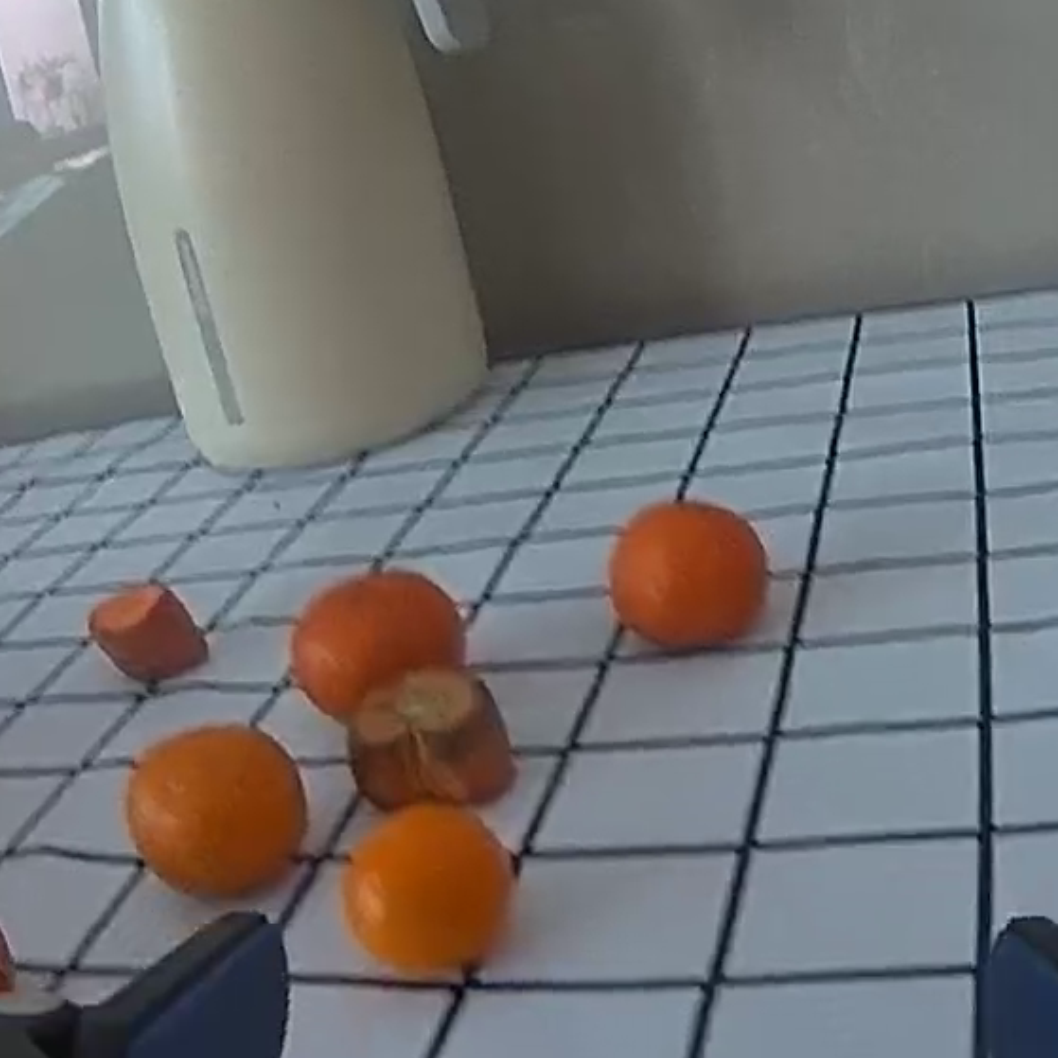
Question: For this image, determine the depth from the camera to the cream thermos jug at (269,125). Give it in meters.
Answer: 0.494 m.

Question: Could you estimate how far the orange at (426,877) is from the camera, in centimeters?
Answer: 24.9 cm.

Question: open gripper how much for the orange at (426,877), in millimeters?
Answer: 31 mm.

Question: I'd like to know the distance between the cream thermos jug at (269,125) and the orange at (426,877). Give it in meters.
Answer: 0.350 m.

